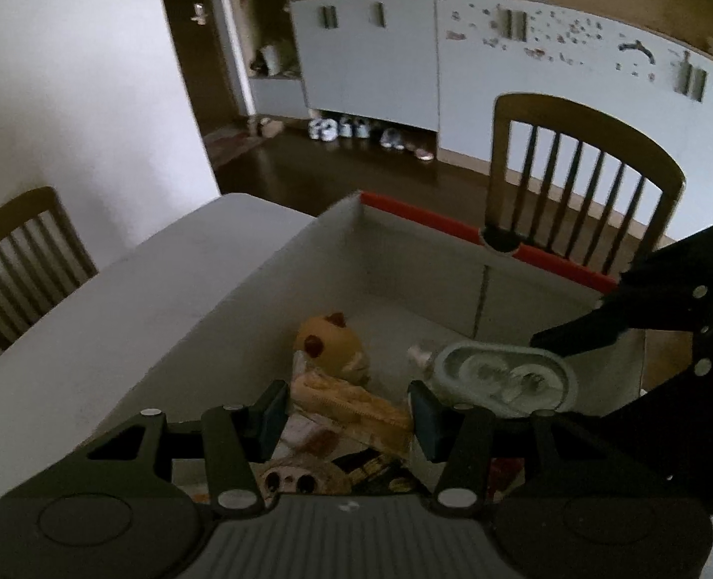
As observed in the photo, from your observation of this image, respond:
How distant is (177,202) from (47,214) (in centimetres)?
47.9

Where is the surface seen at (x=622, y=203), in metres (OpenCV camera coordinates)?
(1.250, -0.412, 1.402)

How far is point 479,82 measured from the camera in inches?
60.75

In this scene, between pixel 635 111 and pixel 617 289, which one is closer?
pixel 617 289

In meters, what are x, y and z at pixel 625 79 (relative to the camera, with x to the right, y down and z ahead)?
(1.118, -0.878, 1.069)

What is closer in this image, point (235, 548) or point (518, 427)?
point (235, 548)

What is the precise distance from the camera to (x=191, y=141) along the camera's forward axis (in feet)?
3.605

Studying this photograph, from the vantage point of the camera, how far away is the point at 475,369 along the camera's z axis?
185 millimetres

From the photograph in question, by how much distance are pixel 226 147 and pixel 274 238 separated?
2.434m

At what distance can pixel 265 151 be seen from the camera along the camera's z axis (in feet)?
7.830

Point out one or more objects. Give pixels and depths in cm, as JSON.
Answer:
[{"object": "tan plush toy", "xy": [334, 349], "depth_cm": 21.7}, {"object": "wrapped pastry packet", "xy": [352, 406], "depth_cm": 14.1}]

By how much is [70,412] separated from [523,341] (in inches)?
16.10

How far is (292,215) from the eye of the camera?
0.444 meters

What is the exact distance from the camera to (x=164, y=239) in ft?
1.451

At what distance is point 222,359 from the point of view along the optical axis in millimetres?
208

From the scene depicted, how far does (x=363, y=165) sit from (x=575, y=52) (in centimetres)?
133.3

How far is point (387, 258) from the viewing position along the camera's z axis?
0.288 m

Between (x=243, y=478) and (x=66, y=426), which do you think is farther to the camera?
(x=66, y=426)
